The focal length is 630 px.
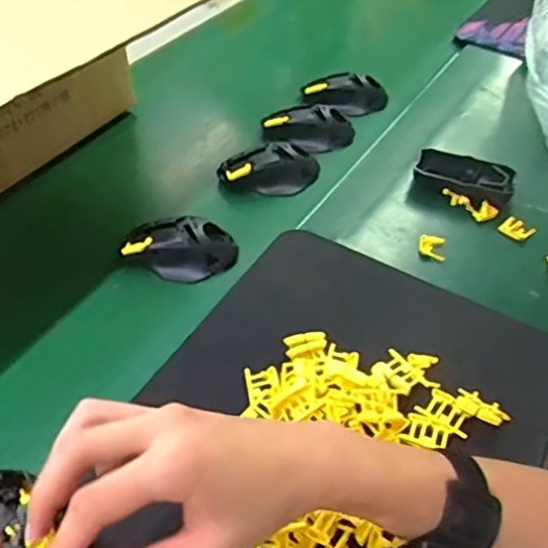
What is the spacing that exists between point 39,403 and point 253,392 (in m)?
0.265

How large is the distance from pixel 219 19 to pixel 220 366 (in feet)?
3.365

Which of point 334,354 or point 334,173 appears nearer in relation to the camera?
point 334,354

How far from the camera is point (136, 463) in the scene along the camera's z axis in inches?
12.22

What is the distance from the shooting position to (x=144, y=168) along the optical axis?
856mm

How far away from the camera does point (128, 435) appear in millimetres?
318

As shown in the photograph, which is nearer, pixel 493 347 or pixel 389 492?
pixel 389 492

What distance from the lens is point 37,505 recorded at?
12.54 inches

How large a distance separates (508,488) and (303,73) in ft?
3.953

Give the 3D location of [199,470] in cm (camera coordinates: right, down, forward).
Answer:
(-3.7, 9.8, 31.4)

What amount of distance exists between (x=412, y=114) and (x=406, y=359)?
38.1cm

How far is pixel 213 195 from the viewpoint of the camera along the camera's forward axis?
73.3 centimetres

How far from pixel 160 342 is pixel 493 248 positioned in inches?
14.47

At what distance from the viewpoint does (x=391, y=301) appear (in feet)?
2.113

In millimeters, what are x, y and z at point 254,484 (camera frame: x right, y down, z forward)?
(-10, 110, 328)

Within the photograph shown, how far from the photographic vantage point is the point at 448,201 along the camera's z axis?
702 millimetres

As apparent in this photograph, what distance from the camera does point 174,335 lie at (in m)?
0.657

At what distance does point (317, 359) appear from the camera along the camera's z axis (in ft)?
1.737

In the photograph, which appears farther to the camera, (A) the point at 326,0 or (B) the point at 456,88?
(A) the point at 326,0

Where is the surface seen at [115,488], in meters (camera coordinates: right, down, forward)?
(-0.077, 0.104, 0.305)

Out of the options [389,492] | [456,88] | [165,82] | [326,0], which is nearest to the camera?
[389,492]

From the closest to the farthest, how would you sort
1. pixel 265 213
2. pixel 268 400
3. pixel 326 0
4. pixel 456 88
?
pixel 268 400 → pixel 265 213 → pixel 456 88 → pixel 326 0

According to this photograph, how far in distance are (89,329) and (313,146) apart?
1.162ft
